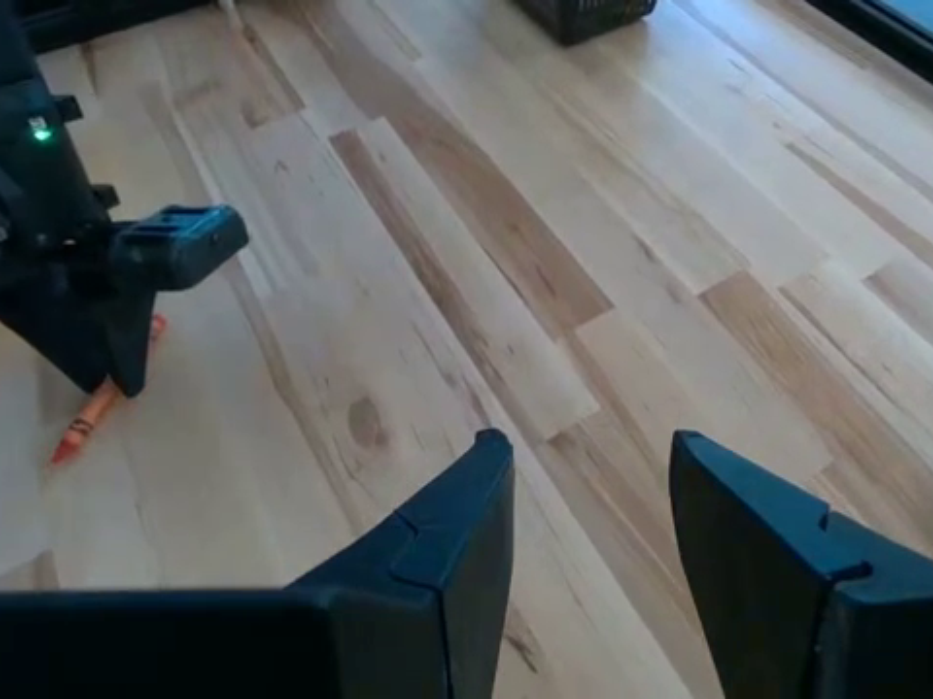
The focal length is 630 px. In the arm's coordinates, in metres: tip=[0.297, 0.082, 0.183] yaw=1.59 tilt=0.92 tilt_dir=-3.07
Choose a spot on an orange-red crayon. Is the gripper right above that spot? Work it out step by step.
Orange-red crayon: at (105, 397)
Going straight down, the gripper lands at: (594, 629)
Offset right in the picture ~ -0.258 m
Offset up in the picture ~ 0.113 m
Picture right, in the arm's axes = (cos(yaw), sin(yaw)) = (cos(1.59), sin(1.59)) = (-0.019, 1.000)
Picture up, in the arm's axes = (-sin(yaw), cos(yaw)) = (-1.000, -0.019)
Move = offset right * picture right + offset up * picture up = -0.258 * (-0.019, 1.000) + 0.113 * (-1.000, -0.019) = (-0.108, -0.260) m
Target = tip + move = (0.297, 0.082) + (-0.108, -0.260) = (0.189, -0.178) m
Length of the move = sqrt((-0.108)**2 + (-0.260)**2) = 0.282 m
Lined up (within 0.02 m)? 0.282 >= 0.02, so no
